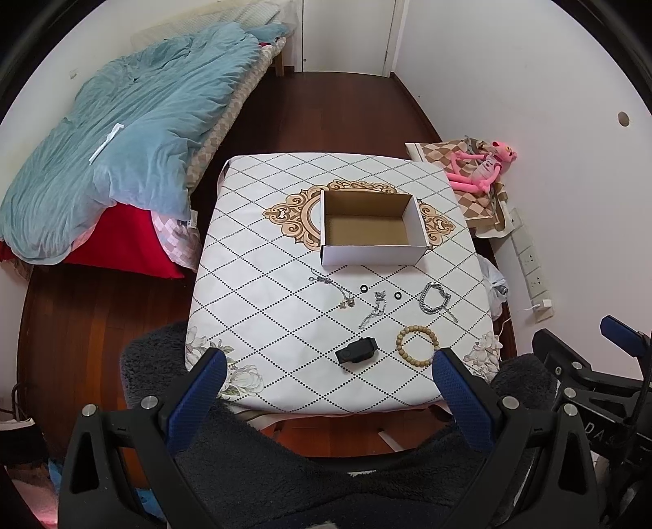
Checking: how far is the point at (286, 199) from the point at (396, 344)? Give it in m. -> Roughly 0.361 m.
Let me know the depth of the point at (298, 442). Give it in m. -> Roughly 0.674 m.
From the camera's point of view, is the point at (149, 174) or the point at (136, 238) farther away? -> The point at (136, 238).
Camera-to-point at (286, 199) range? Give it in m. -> Roughly 0.511 m.
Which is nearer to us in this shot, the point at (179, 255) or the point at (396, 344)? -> The point at (396, 344).
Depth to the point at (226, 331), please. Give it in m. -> Roughly 0.388 m.
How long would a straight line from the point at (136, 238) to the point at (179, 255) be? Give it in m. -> Roughly 0.144 m.
